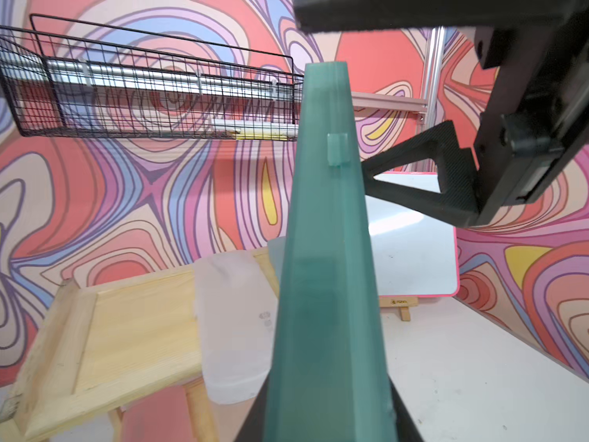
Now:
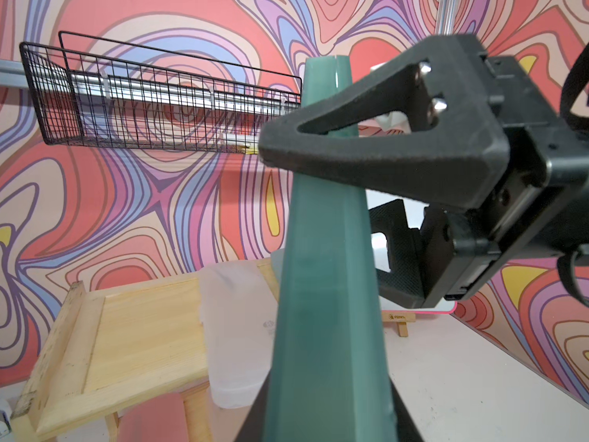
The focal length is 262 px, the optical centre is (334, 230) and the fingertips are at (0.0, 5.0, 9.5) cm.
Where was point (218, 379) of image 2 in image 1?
[212, 375]
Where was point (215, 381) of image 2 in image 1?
[210, 377]
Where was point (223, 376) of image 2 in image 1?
[218, 372]
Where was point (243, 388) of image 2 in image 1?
[240, 382]
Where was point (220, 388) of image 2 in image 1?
[215, 384]
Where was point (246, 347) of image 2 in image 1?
[242, 341]
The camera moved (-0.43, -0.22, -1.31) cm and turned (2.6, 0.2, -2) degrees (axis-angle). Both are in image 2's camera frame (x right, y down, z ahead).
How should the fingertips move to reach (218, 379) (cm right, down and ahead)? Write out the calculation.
In image 1: (212, 375)
Lens distortion: small, but non-square pixels can throw off triangulation
Estimated depth ≈ 19.7 cm
Right of the camera ≈ -8.7 cm
Down from the camera ≈ 10.5 cm
From the fingertips = (right, down, depth) − fingertips = (-8.7, 10.5, 19.7) − (0.0, 5.0, 9.5) = (-8.7, 5.5, 10.2) cm
Would the fingertips close on that exact spot? no
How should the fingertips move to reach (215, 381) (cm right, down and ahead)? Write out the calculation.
In image 1: (210, 377)
Lens distortion: small
With the camera's turn undone = (210, 377) rotated by (-2.6, -0.2, 2) degrees = (200, 389)
Parallax in x = 200 − 215 = -15 px
Pixels from centre = 200 − 334 = -134 px
Depth = (focal length × move right − pixels from centre × move ahead) ÷ parallax = (262 × (-0.43) − (-134) × (-1.31)) ÷ (-15) = (-112.66 − 175.54) ÷ (-15) = -288.2 ÷ (-15) = 19.2 cm
Right of the camera ≈ -8.7 cm
Down from the camera ≈ 10.3 cm
From the fingertips = (right, down, depth) − fingertips = (-8.7, 10.3, 19.2) − (0.0, 5.0, 9.5) = (-8.7, 5.3, 9.7) cm
Would the fingertips close on that exact spot? no
